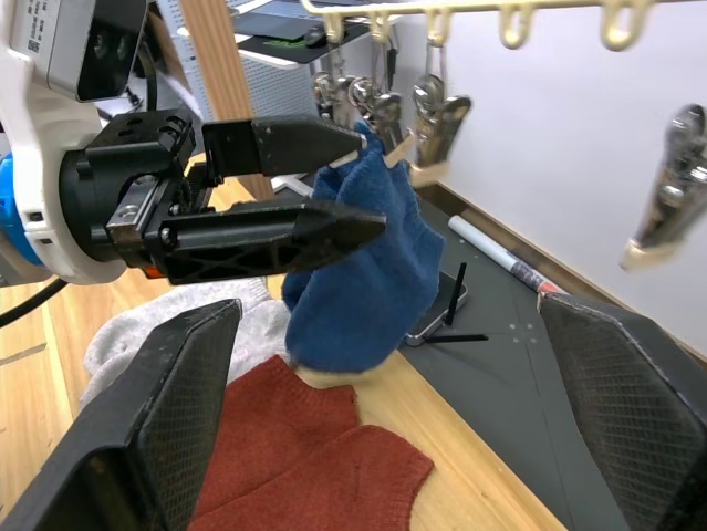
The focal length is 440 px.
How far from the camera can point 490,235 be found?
130.0 cm

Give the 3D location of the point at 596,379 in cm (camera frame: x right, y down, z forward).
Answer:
(4.6, 2.1, 8.1)

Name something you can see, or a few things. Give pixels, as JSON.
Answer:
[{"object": "blue socks", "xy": [360, 259]}]

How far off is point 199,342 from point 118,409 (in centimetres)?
1.9

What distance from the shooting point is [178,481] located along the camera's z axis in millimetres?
69

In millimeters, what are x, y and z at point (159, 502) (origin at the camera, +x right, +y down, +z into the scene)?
(-29, 35, 63)

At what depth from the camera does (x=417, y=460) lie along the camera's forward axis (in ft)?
1.00

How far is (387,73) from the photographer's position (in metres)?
1.05

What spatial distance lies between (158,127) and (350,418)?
9.77 inches

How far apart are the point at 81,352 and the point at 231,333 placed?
0.39 metres

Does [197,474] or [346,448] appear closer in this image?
[197,474]

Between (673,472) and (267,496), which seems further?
(267,496)

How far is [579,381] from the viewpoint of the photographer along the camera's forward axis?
0.286 feet

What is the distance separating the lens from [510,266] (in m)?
1.21

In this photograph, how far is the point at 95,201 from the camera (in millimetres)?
153

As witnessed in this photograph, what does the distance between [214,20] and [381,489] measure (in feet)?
1.65

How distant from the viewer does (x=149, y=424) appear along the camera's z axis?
0.200ft

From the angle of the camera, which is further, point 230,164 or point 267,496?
point 267,496
